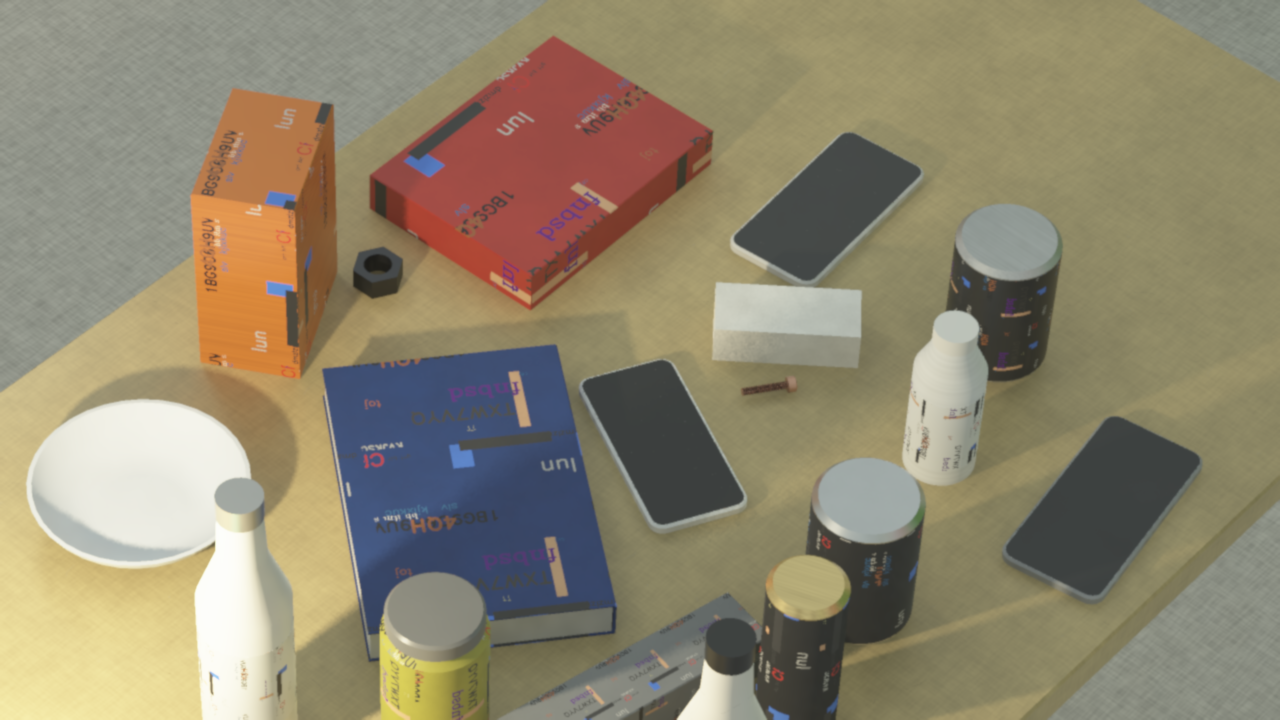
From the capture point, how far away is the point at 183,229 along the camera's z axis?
12.991 ft

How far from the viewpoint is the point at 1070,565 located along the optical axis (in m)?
2.75

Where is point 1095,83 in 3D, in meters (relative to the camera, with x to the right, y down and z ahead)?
(0.343, -0.208, 3.088)

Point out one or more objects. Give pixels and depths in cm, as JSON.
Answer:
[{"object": "book", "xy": [470, 489], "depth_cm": 274.5}, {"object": "box", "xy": [265, 232], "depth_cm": 274.8}]

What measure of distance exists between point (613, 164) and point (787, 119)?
16.2 centimetres

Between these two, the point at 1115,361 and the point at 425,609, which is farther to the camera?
the point at 1115,361

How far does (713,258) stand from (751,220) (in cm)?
4.3

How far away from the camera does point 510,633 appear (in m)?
2.68

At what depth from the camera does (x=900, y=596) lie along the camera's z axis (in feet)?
8.78

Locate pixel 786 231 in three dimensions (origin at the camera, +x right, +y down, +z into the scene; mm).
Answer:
(105, -93, 2955)

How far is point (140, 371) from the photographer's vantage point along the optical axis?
9.341 feet

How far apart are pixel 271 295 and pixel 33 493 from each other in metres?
0.21

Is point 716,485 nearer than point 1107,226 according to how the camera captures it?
Yes

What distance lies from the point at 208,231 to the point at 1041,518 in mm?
594

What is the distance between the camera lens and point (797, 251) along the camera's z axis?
294.1 centimetres

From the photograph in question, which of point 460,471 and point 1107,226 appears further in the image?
point 1107,226

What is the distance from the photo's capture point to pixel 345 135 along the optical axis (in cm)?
405.9

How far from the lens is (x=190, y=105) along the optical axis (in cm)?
408.0
